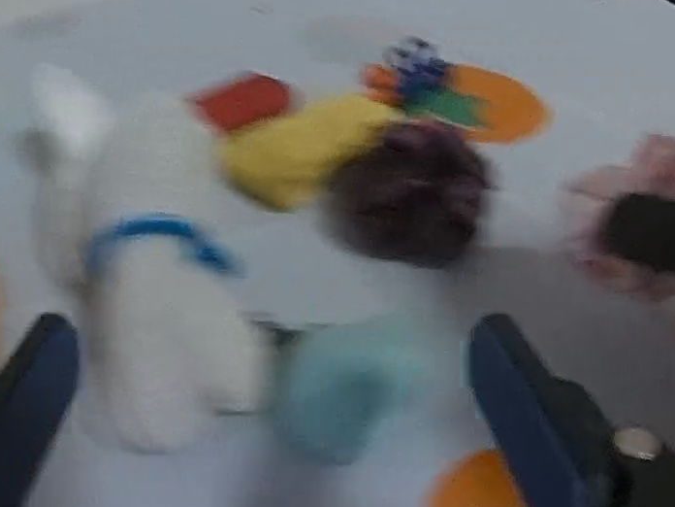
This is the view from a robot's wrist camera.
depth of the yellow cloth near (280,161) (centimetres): 23.8
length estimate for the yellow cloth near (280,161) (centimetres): 7.1
